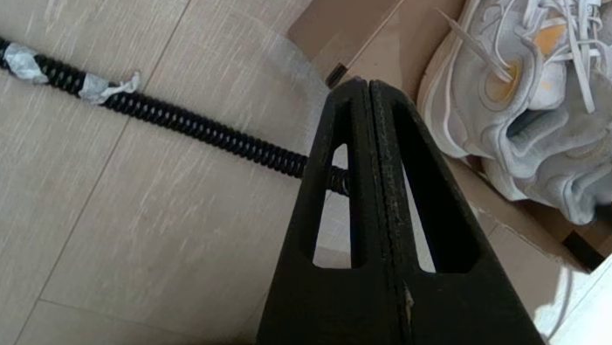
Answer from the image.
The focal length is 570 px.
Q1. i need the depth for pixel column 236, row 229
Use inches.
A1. That's 22.3 inches.

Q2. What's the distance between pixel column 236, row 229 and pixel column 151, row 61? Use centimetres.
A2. Close to 18.8 centimetres.

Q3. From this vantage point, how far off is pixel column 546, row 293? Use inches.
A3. Somewhere near 24.4 inches.

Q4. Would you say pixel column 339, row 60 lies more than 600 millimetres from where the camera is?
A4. No

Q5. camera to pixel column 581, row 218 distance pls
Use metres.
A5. The depth is 0.453 metres.

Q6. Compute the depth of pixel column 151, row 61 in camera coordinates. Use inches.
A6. Roughly 18.2 inches from the viewpoint.

